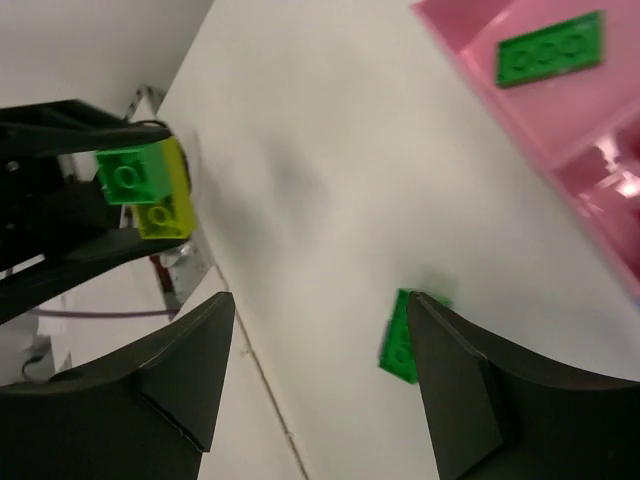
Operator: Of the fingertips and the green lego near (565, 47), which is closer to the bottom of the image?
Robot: the fingertips
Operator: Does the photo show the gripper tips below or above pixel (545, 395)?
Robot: above
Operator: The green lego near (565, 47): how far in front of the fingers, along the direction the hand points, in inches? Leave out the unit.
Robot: 7.2
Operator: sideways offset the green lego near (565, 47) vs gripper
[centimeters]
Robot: right: 16.1
